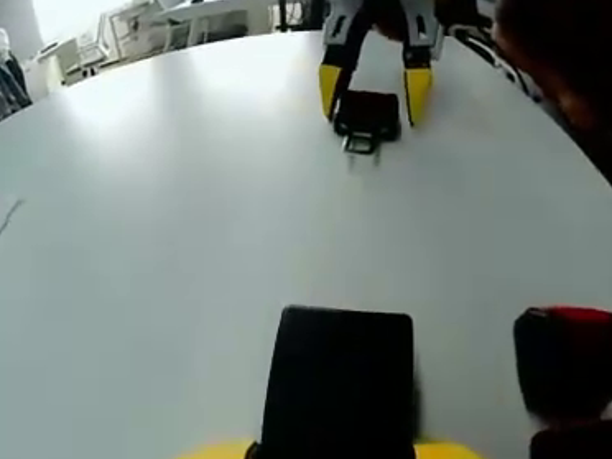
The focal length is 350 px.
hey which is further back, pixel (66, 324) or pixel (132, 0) Pixel (132, 0) lies farther out.
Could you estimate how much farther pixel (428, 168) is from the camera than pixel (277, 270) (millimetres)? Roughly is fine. It's 54 millimetres deeper.
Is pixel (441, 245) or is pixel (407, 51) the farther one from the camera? Pixel (407, 51), it's more distant.
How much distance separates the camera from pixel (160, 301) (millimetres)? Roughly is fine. It's about 170 millimetres away.
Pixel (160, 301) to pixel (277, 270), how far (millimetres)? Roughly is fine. About 65 millimetres apart.
